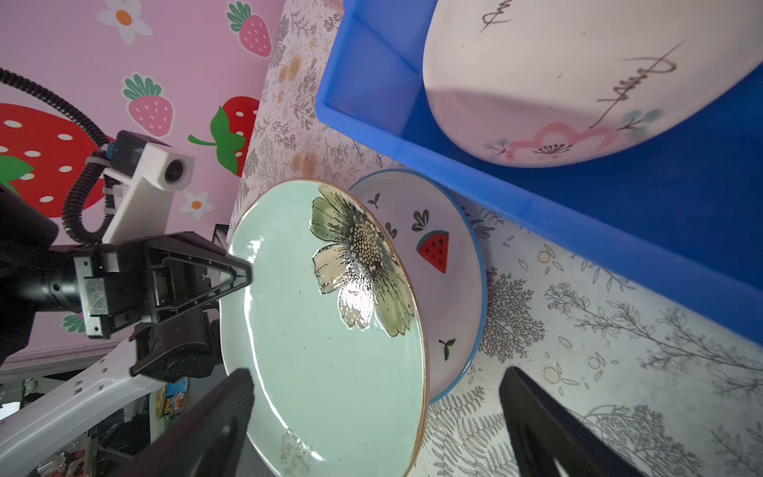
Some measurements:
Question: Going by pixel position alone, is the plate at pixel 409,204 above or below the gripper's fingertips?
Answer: above

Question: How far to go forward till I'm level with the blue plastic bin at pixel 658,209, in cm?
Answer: 7.2

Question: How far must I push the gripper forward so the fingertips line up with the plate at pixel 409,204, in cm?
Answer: 17.8

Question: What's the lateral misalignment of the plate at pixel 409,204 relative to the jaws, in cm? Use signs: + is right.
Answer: 3.4

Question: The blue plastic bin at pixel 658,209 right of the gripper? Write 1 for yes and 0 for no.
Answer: 1

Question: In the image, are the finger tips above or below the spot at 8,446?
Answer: above

